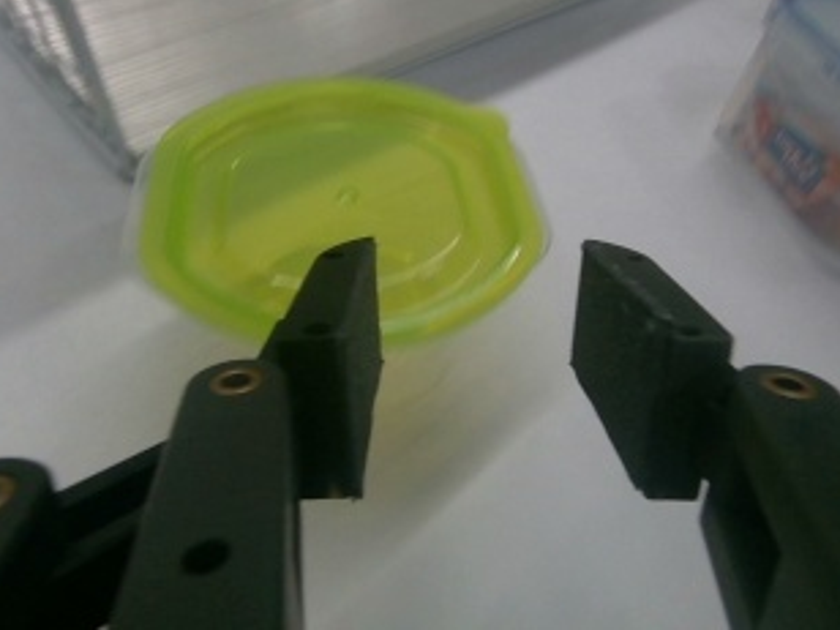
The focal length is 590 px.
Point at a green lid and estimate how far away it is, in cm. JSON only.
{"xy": [312, 165], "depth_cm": 18.7}
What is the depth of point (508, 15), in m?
0.33
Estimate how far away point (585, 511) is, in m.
0.18
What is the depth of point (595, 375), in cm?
10.4
